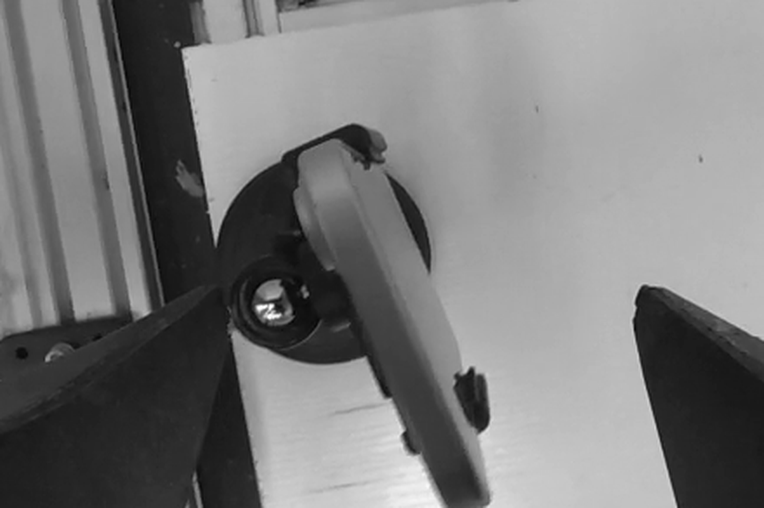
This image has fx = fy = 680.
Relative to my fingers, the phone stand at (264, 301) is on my left.
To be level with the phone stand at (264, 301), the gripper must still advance 0.9 in.
